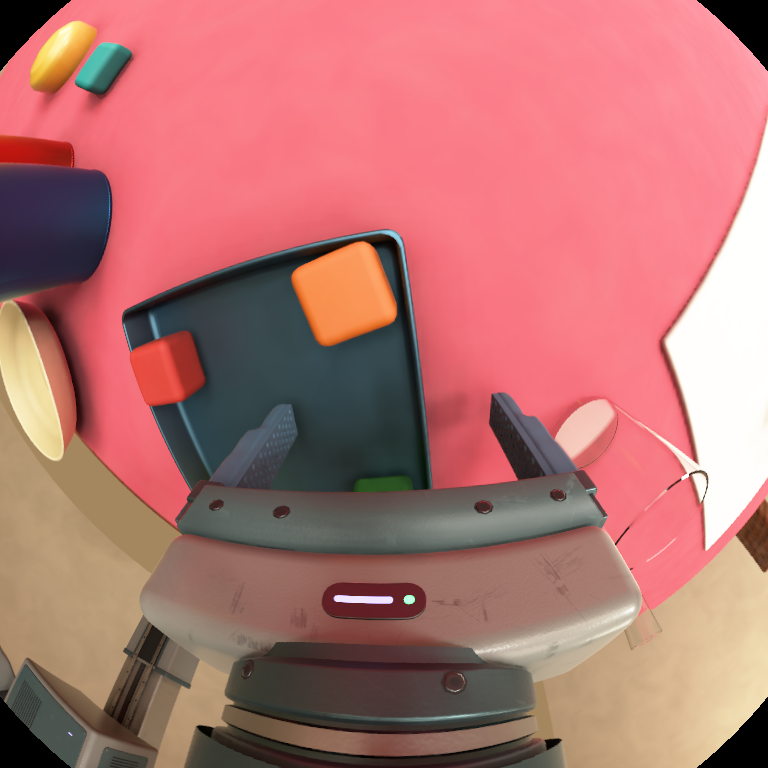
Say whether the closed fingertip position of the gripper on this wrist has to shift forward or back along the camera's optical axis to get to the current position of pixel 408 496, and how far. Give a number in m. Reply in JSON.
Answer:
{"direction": "back", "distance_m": 0.091}

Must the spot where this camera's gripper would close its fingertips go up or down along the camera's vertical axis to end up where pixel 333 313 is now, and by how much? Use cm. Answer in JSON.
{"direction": "up", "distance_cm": 4.8}

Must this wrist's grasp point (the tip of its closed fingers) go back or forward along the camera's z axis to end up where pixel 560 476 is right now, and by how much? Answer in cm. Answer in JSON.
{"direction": "back", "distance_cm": 9.3}

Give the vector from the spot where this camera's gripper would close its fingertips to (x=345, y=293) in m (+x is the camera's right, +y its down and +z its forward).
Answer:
(-0.020, -0.056, -0.040)

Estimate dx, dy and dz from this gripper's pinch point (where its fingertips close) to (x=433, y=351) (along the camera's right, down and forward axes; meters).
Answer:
(0.024, -0.036, 0.006)

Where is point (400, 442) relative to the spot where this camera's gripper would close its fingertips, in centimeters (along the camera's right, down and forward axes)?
(0.7, 2.1, 2.6)

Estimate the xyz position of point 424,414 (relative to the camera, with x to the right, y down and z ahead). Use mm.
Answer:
(21, 16, 151)

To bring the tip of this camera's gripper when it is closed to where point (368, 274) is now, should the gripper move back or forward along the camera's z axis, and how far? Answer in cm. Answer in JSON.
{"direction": "back", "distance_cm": 4.4}

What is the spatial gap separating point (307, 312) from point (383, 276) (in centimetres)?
3.7

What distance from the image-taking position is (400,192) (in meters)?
0.136

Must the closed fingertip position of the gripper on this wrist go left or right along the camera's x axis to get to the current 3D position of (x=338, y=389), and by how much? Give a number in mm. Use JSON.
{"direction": "left", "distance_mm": 31}

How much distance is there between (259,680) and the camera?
26 mm

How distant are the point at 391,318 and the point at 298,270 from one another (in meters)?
0.046

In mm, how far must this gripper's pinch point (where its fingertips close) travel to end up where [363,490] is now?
58

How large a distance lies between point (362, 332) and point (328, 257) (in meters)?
0.037

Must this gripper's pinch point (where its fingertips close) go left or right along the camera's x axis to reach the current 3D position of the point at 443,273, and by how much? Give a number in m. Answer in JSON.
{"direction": "right", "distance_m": 0.028}

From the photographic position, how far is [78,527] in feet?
5.004

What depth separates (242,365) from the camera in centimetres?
17.4

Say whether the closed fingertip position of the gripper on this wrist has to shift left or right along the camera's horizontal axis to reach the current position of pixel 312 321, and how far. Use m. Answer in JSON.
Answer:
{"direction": "left", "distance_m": 0.036}

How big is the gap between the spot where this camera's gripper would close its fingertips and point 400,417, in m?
0.021
